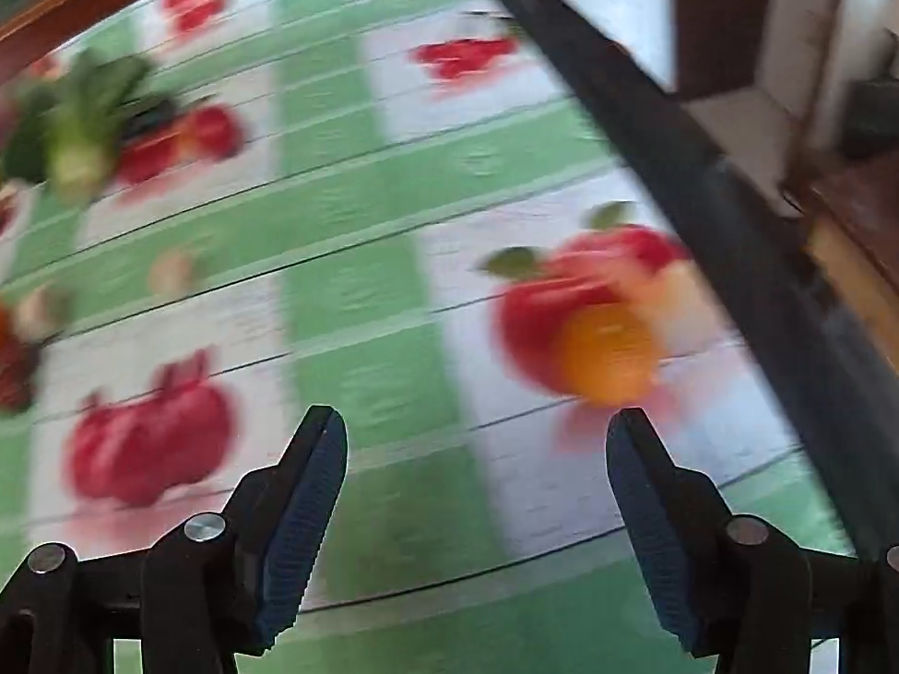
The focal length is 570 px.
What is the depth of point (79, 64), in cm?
28.9
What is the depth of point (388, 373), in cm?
19.4
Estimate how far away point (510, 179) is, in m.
0.247
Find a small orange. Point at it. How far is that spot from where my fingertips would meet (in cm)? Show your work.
Where the fingertips would meet: pixel (474, 427), depth ≈ 12.9 cm
Small orange: pixel (604, 345), depth ≈ 18.8 cm
Forward = object depth − fingertip depth = 18.8 − 12.9 = 5.9 cm
Right of the fingertips ≈ 4.5 cm
Down from the fingertips ≈ -1.1 cm
Total distance = √(forward² + right² + down²) = √(5.9² + 4.5² + (-1.1)²) = 7.5 cm
